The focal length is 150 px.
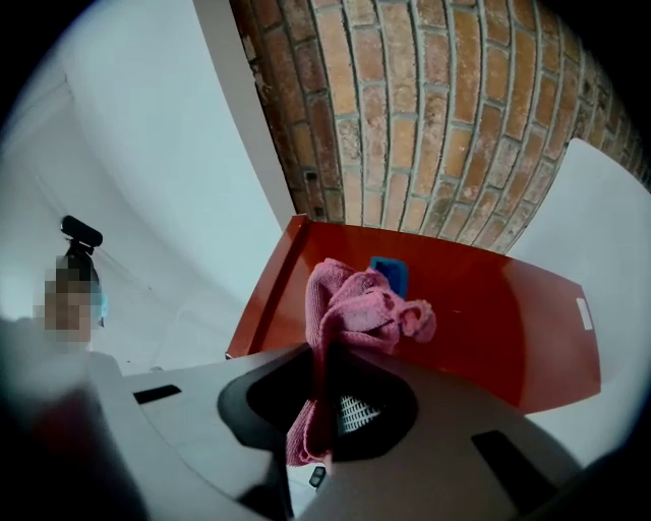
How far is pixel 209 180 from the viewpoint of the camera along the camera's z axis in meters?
0.328

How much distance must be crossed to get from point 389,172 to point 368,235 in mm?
255

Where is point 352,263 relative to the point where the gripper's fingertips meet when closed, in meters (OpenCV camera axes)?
(0.040, -0.058, 0.053)

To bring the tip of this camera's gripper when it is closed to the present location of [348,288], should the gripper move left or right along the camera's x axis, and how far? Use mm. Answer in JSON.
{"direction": "right", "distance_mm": 26}

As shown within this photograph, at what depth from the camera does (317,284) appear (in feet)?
0.356

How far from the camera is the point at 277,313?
14.1 centimetres

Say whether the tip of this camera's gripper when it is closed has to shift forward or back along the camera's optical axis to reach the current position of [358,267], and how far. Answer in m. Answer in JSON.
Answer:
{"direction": "forward", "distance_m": 0.048}

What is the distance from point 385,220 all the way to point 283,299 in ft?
1.317

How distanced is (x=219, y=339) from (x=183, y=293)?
3.432 ft

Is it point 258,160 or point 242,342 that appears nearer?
point 242,342

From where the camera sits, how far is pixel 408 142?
245mm

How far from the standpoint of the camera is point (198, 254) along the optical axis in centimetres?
92.7

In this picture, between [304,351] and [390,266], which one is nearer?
[304,351]

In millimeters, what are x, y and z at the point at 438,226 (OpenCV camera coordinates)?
(332, -117, 366)

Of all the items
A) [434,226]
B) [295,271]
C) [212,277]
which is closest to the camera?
[295,271]

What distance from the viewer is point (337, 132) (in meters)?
0.280

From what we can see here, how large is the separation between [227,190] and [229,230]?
19.7 centimetres

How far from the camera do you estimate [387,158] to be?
0.953 ft

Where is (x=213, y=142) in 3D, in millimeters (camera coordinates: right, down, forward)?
(-231, -266, 233)

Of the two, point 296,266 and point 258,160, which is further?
point 258,160

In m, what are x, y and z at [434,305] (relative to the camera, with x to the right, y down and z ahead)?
(0.100, 0.034, 0.116)

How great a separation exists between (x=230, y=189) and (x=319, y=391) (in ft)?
1.459

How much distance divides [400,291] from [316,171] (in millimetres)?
388

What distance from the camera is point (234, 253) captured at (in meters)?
0.663

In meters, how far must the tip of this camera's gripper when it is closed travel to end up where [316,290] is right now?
0.037

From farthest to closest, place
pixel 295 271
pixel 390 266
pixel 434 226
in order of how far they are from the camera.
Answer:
pixel 434 226
pixel 295 271
pixel 390 266

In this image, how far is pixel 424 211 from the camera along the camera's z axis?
13.91 inches
